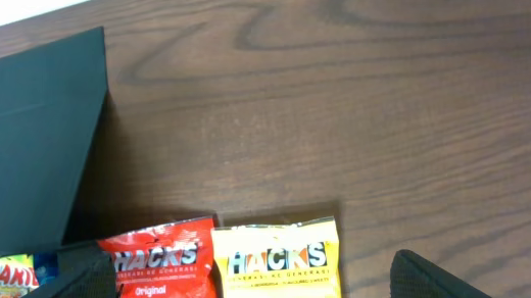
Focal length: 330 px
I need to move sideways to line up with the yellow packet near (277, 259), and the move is 2.5 cm to the right.
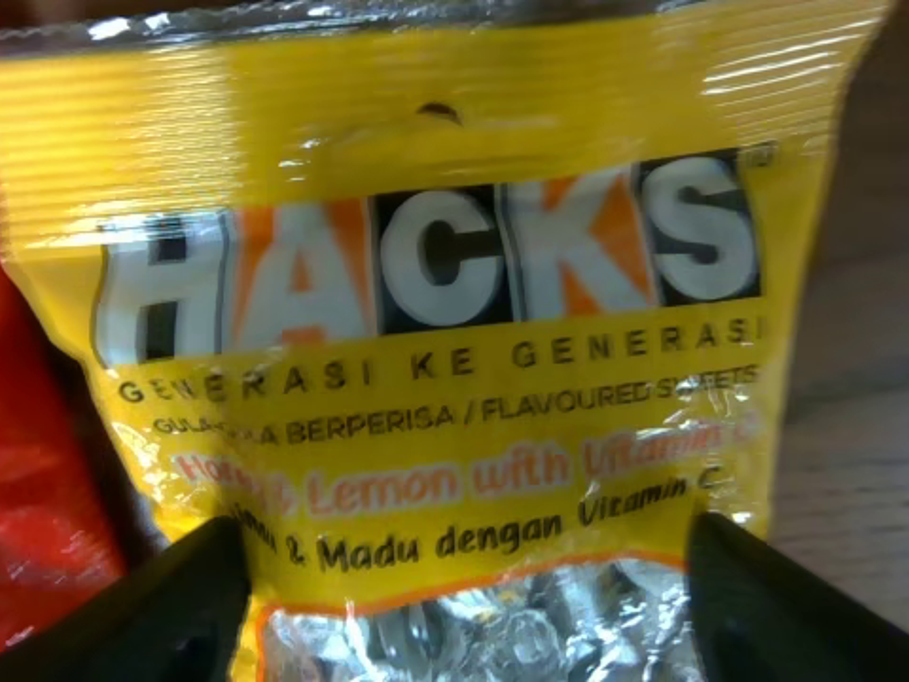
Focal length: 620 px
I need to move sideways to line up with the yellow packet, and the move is 0.6 cm to the left.
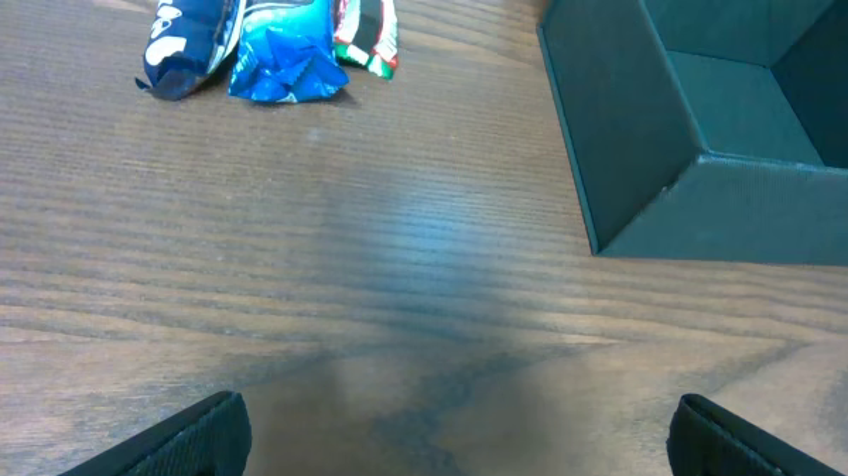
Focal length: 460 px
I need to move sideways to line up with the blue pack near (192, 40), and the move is 11.8 cm to the left.
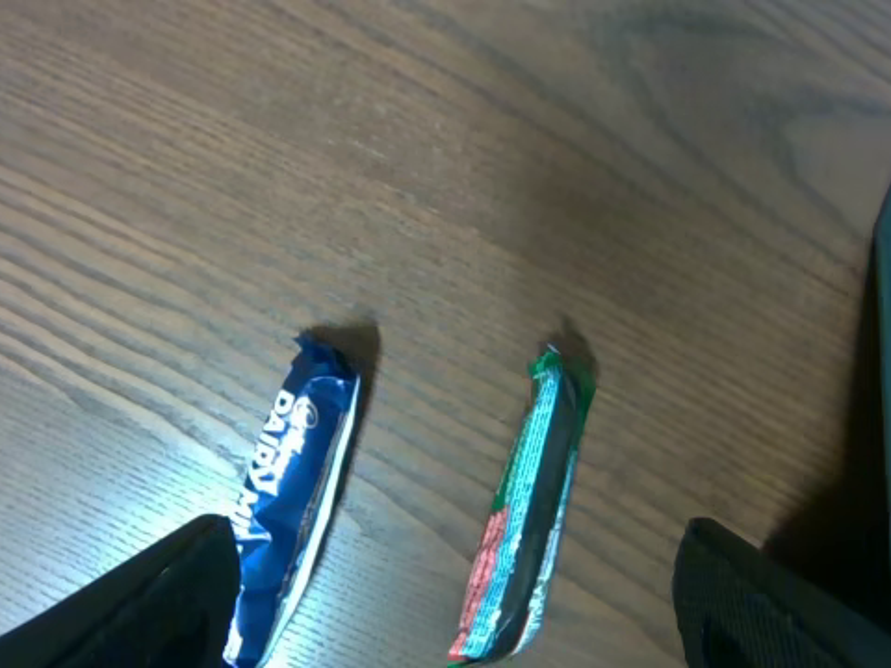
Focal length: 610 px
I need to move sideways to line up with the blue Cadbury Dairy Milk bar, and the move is 6.8 cm to the left.
